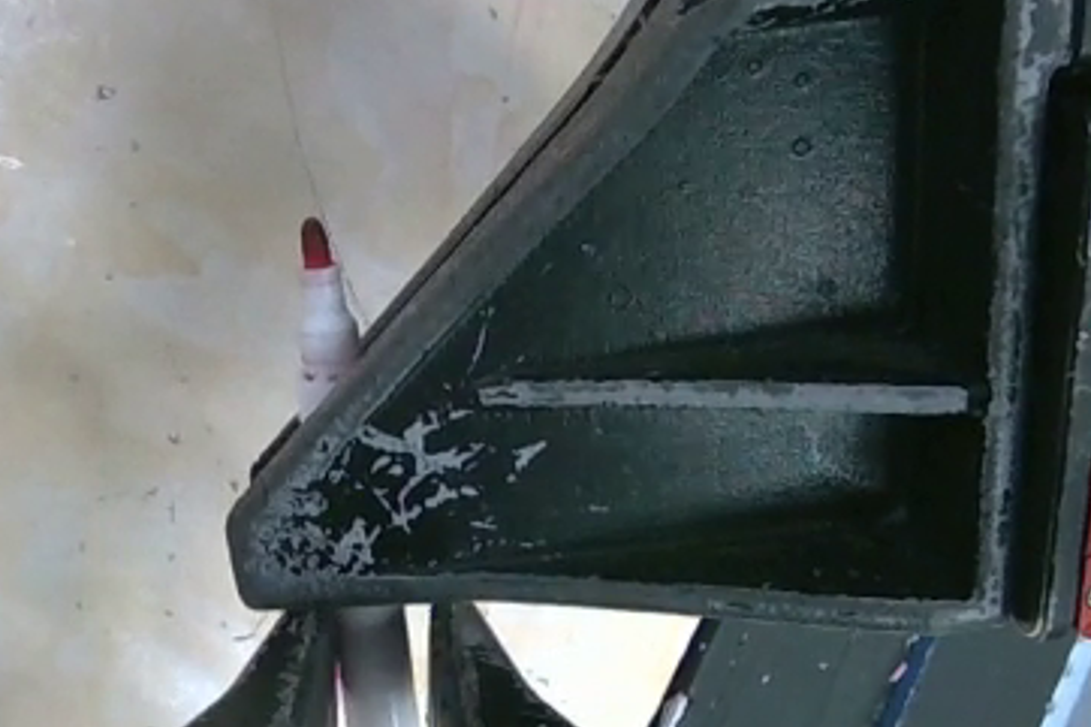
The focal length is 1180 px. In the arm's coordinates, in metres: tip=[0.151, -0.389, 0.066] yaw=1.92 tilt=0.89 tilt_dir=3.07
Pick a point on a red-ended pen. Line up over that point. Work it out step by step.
Red-ended pen: pixel (375, 653)
Going straight down, the gripper lands at: (248, 566)
Offset right in the image ≈ -0.004 m
Offset up in the image ≈ -0.002 m
Image right, in the arm's axes = (cos(yaw), sin(yaw)) = (cos(1.92), sin(1.92)) = (-0.342, 0.940)
Image up, in the arm's axes = (-sin(yaw), cos(yaw)) = (-0.940, -0.342)
Move = offset right * image right + offset up * image up = -0.004 * (-0.342, 0.940) + (-0.002) * (-0.940, -0.342) = (0.003, -0.003) m
Goal = tip + move = (0.151, -0.389) + (0.003, -0.003) = (0.154, -0.392) m
Distance to move = sqrt(0.003^2 + (-0.003)^2) = 0.004 m
Lined up already (within 0.02 m)? 0.004 < 0.02, so yes
